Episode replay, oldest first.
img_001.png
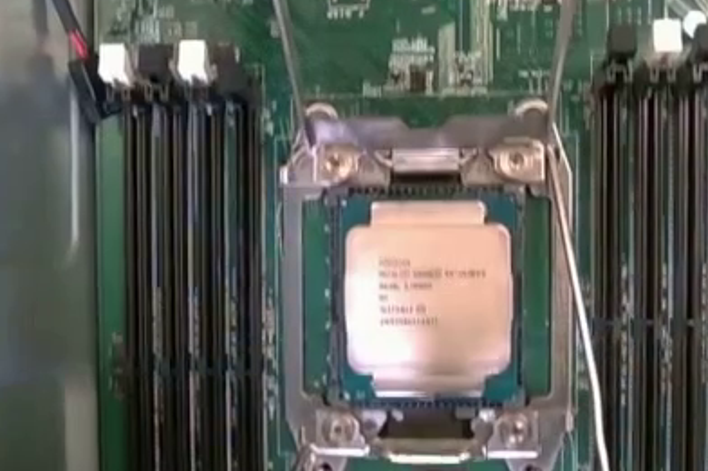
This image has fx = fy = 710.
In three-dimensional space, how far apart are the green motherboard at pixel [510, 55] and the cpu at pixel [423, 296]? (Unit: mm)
Around 68 mm.
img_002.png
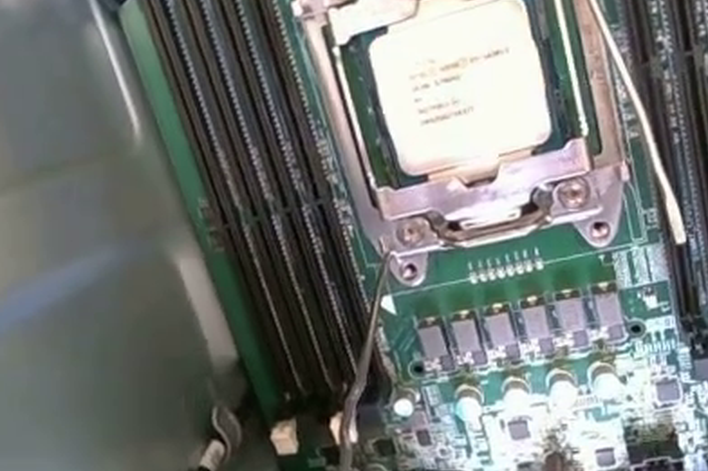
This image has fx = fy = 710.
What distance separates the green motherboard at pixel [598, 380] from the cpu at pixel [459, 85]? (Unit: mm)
Around 92 mm.
